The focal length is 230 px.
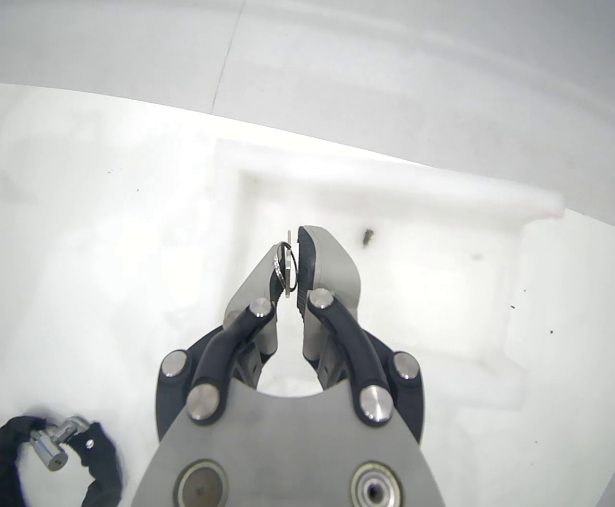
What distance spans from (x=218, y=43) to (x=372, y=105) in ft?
1.982

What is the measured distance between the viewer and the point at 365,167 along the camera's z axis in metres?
0.156

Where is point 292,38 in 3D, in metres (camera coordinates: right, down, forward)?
(-0.024, -0.749, 0.800)

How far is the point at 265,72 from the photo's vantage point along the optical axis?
0.803 metres

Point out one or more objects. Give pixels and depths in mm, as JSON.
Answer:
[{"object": "white foam tray", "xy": [385, 177], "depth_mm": 159}, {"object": "key", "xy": [287, 269], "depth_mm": 108}]

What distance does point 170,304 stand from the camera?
21.7cm

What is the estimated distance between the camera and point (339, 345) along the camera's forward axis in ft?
0.239

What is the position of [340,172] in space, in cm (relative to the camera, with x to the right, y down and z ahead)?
(2.9, -5.1, 16.1)

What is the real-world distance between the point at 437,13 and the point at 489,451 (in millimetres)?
1288

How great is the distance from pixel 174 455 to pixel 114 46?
1.292m

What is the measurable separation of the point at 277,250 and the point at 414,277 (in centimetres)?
13.5

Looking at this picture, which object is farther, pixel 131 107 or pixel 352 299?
pixel 131 107

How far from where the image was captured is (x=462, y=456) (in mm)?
209

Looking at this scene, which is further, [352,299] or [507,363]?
[507,363]

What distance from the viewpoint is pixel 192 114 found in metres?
0.212

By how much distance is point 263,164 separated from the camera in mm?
164

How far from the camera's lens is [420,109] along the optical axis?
79.8 cm

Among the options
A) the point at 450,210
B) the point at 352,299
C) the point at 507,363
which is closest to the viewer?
the point at 352,299
